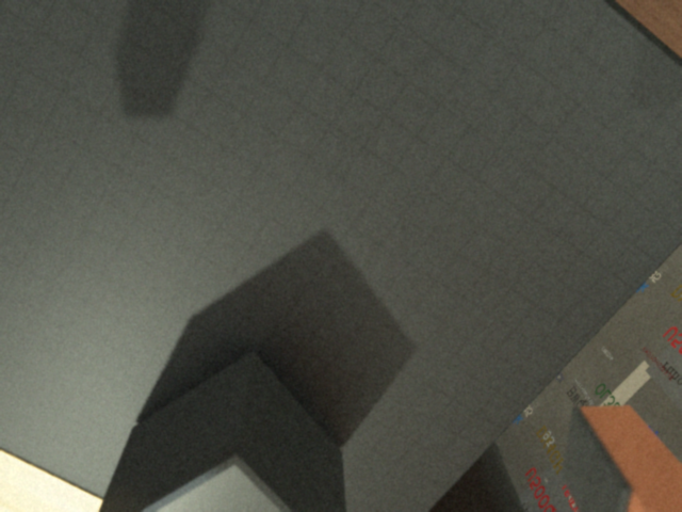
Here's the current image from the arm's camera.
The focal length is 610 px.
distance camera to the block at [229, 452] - 12.2 centimetres.
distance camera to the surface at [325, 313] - 15.3 centimetres.
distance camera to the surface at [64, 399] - 15.9 centimetres.
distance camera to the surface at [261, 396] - 14.4 centimetres.
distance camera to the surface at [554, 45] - 13.0 centimetres.
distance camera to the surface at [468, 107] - 13.4 centimetres.
